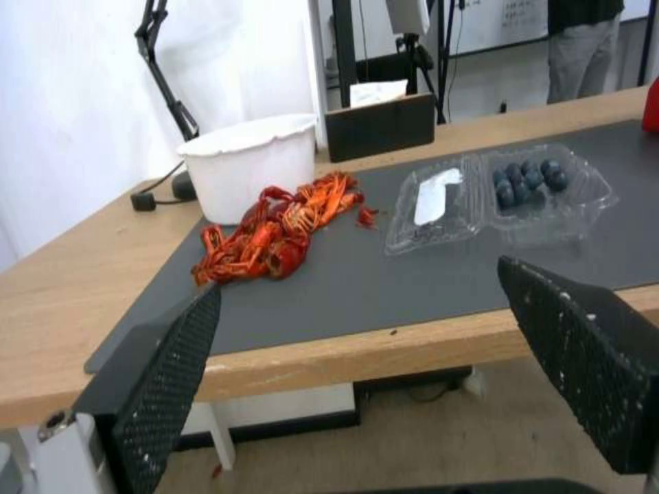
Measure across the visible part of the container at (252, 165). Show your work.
True size ≈ 18.8 cm
Endpoints: (195, 189), (314, 140)
Size in the image = √((314 − 195)² + (189 − 140)²) = 129 px
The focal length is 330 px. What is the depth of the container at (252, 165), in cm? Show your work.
Distance = focal length × true size ÷ size in the image = 330 × 18.8 ÷ 129 = 48.1 cm
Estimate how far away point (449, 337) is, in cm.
24.8
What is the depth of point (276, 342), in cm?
27.7
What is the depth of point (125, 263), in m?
0.465
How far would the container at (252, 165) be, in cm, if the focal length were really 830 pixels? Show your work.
Distance = focal length × true size ÷ size in the image = 830 × 18.8 ÷ 129 = 121.0 cm
